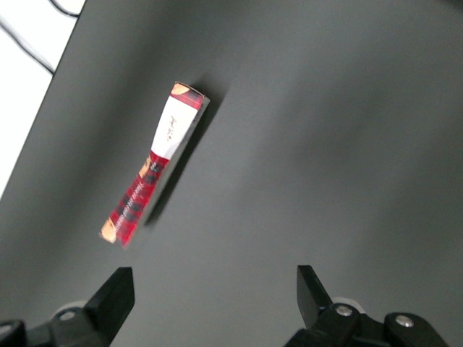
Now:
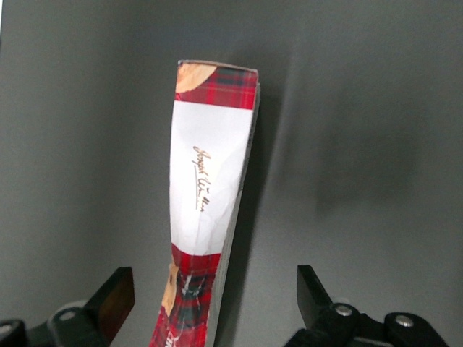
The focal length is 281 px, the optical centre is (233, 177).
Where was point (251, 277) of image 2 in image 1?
[179, 185]
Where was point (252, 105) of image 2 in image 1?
[198, 108]
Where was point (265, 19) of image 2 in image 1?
[224, 64]
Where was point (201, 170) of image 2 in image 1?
[171, 125]
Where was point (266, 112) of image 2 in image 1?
[209, 109]
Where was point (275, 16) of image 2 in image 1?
[229, 65]
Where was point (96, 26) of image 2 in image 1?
[139, 31]
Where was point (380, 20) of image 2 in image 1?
[272, 86]
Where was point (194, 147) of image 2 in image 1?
[171, 116]
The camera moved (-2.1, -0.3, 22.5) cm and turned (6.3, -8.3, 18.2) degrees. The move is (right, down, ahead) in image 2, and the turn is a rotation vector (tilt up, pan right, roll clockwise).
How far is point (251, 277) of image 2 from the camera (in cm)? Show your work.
Same point in image 1: (179, 185)
Lens distortion: small
With the camera's turn undone = (179, 185) rotated by (-6.3, 8.3, -18.2) degrees = (229, 225)
Parallax in y = 225 − 277 = -52 px
Pixels from centre = 225 − 177 = 48 px
Depth = (focal length × move down − pixels from centre × move ahead) / parallax = (281 × (-0.3) − 48 × 22.5) / (-52) = (-84.3 − 1080) / (-52) = -1164.3 / (-52) = 22.4 cm
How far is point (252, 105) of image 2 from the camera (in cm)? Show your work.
Same point in image 1: (198, 108)
Lens distortion: small
With the camera's turn undone = (198, 108) rotated by (-6.3, 8.3, -18.2) degrees = (224, 148)
Parallax in y = 148 − 105 = 43 px
Pixels from centre = 148 − 177 = -29 px
Depth = (focal length × move down − pixels from centre × move ahead) / parallax = (281 × (-0.3) − (-29) × 22.5) / 43 = (-84.3 − (-652.5)) / 43 = 568.2 / 43 = 13.2 cm
